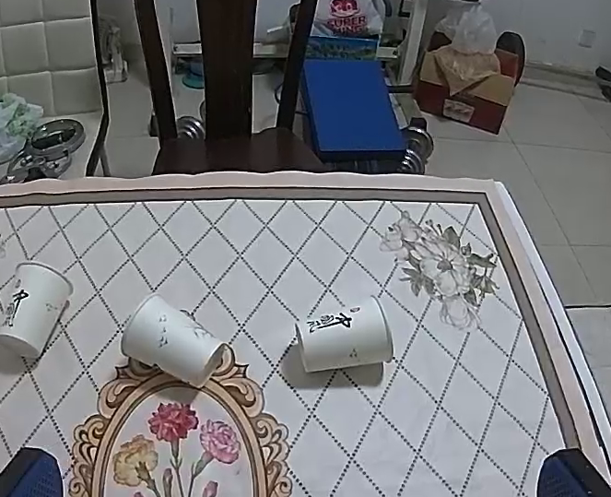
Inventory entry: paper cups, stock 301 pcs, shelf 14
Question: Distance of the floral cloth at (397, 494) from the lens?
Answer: 497 mm.

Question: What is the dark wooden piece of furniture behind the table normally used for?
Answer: It is a chair, normally used for sitting on.

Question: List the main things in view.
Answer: Paper cups, table, patterned tablecloth, chairs, cardboard box, plastic bags

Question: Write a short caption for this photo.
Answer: Three paper cups lie on a table with a flower-patterned cover.

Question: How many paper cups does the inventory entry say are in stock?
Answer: 301 pcs

